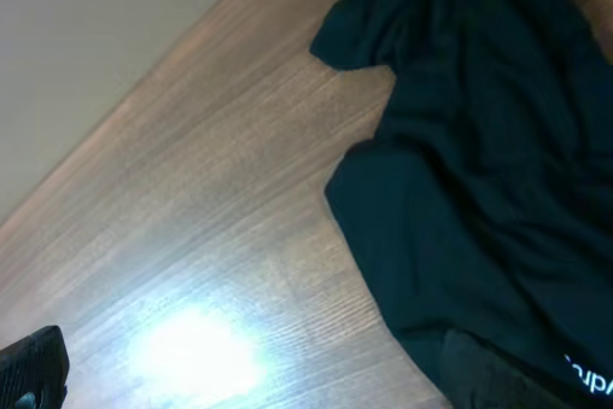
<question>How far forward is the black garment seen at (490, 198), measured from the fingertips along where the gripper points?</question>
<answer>7.0 inches</answer>
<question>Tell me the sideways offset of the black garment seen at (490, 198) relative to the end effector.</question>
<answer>6.2 inches right</answer>
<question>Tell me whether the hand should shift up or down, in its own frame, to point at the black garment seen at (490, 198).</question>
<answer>down</answer>
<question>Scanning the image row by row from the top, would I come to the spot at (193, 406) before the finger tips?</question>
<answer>no</answer>
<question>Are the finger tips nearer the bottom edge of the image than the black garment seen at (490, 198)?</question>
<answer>yes</answer>
